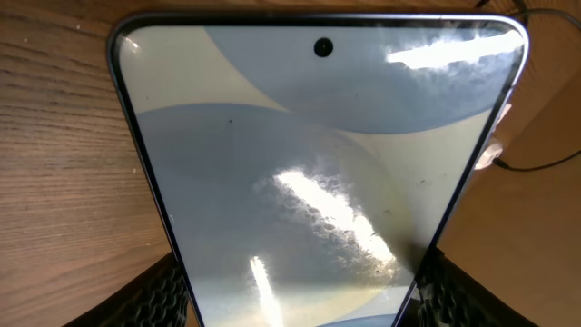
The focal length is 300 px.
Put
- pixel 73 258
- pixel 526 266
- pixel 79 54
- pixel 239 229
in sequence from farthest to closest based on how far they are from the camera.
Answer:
pixel 526 266
pixel 73 258
pixel 79 54
pixel 239 229

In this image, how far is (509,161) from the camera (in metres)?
0.79

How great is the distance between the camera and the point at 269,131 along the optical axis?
6.7 cm

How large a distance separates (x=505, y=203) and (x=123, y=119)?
0.94 m

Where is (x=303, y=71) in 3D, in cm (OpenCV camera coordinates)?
(0.3, -1.9, 6.0)

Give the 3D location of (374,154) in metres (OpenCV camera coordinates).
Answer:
(0.020, -0.002, 0.071)

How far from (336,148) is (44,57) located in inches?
5.40

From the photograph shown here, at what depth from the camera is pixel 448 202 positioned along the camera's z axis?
3.10 inches

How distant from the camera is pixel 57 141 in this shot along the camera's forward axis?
150 mm

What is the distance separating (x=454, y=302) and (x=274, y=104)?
0.218ft

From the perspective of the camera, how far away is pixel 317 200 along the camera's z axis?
78 millimetres

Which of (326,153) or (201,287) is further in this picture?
(201,287)

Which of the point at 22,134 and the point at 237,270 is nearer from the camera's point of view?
the point at 237,270

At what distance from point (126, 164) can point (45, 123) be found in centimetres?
4.8

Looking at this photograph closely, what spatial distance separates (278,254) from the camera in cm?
8.9

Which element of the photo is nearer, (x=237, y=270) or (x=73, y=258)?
(x=237, y=270)

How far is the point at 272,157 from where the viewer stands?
0.232ft

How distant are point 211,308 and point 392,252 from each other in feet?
0.21

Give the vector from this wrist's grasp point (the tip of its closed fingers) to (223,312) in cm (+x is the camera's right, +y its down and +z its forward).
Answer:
(-2.3, 1.9, 0.9)

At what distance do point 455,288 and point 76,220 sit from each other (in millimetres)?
211

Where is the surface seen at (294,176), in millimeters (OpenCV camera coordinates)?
(1, 3, 74)

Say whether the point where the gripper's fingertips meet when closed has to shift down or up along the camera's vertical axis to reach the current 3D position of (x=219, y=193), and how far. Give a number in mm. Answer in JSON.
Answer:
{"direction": "up", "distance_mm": 26}

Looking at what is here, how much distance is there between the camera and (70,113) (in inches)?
5.74

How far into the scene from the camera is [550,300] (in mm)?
737

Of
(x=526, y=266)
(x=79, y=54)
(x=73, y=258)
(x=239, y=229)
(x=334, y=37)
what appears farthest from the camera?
(x=526, y=266)

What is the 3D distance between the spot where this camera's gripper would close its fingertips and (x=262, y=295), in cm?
1.4

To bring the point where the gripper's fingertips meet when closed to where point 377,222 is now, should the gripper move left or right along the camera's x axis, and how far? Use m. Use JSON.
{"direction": "right", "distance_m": 0.025}
